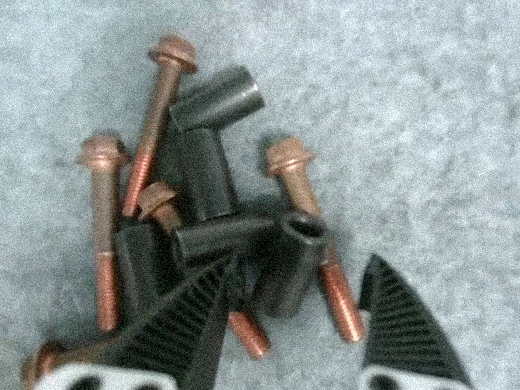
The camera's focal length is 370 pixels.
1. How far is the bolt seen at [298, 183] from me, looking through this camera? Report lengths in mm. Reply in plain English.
The distance from the camera to the bolt seen at [298, 183] is 135 mm.
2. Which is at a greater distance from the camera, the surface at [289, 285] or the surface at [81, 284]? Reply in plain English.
Of the surface at [289, 285] and the surface at [81, 284], the more distant from the viewpoint is the surface at [81, 284].
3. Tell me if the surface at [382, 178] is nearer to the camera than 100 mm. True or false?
false
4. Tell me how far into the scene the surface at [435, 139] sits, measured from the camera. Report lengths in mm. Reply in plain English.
The scene depth at the surface at [435, 139] is 139 mm.
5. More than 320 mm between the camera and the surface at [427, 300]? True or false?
false
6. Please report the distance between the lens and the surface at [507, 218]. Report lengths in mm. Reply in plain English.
The surface at [507, 218] appears at a camera distance of 131 mm.
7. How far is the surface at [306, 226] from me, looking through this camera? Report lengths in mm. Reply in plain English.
The surface at [306, 226] appears at a camera distance of 128 mm.
